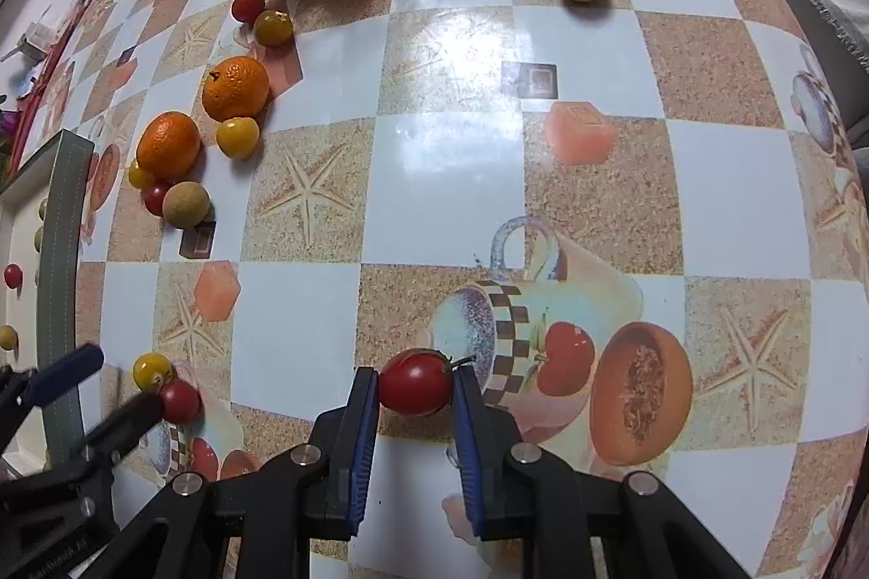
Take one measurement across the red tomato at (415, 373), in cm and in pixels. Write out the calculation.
Actual size: about 2.1 cm
Edges: (415, 348), (415, 416)
Apparent size = 416 - 348 = 68 px
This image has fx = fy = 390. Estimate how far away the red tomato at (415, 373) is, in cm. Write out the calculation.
Distance = focal length * actual size / apparent size = 390 * 2.1 / 68 = 12.0 cm
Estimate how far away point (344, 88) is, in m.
0.169
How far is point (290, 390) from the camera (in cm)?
15.6
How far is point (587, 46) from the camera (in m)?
0.142
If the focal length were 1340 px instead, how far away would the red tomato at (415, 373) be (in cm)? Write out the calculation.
Distance = focal length * actual size / apparent size = 1340 * 2.1 / 68 = 41.4 cm
